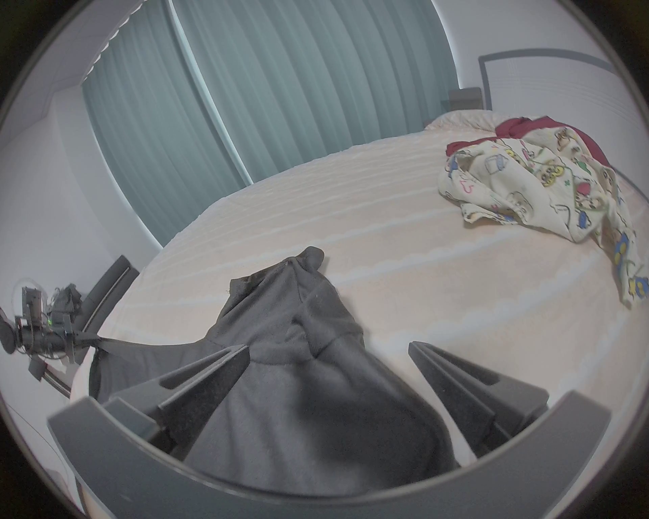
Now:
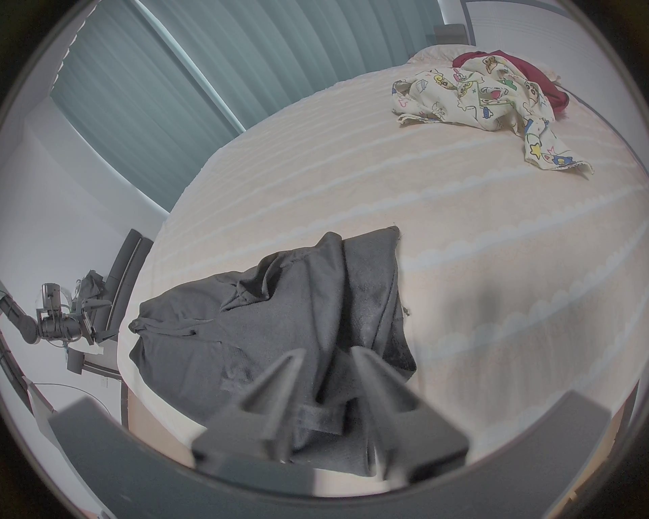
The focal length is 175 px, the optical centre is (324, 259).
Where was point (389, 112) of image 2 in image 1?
[436, 194]
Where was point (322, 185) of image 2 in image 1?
hidden
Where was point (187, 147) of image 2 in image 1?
[192, 187]
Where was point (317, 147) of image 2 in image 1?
[330, 239]
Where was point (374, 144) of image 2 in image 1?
[432, 261]
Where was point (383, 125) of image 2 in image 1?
[435, 218]
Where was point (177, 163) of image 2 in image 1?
[180, 201]
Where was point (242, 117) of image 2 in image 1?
[251, 168]
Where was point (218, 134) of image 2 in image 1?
[225, 182]
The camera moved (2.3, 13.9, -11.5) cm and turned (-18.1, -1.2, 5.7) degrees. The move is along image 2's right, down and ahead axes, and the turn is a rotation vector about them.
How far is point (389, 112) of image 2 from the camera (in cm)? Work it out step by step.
Same point in image 1: (436, 194)
Lens distortion: too large to triangulate
Depth by eye ≈ 30.6 cm
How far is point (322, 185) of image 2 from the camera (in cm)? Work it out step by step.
Same point in image 1: hidden, so can't triangulate
Depth by eye ≈ 25.8 cm
